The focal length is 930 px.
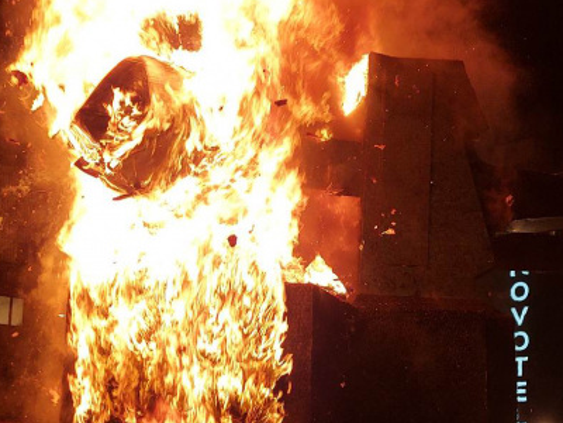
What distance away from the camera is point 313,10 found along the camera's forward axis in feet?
24.4

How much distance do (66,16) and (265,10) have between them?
1.54m

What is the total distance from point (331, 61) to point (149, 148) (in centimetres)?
181

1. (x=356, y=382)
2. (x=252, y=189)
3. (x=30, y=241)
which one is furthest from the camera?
(x=30, y=241)

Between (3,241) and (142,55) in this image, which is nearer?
(142,55)

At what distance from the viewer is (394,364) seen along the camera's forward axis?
5.62 metres

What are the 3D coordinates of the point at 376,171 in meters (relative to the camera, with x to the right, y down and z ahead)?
(0.63, -0.26, 6.19)

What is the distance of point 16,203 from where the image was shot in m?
25.3

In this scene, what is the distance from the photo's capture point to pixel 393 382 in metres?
5.60

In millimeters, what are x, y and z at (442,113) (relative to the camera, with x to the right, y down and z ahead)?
(1078, -652, 6311)

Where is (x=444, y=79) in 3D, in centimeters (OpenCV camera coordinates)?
(110, -88, 638)

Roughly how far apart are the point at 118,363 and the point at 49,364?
74.4 ft

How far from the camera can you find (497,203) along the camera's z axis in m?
6.41

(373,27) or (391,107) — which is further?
(373,27)

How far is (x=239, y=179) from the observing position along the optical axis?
662 cm

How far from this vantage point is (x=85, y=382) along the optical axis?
6.33 metres

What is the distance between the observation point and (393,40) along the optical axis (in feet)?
27.0

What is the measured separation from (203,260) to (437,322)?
1.71 meters

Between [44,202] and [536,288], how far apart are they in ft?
98.6

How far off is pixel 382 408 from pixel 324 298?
2.45 ft

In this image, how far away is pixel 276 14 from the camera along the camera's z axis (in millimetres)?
7217

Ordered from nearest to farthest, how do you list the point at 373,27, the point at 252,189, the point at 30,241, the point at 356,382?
the point at 356,382, the point at 252,189, the point at 373,27, the point at 30,241
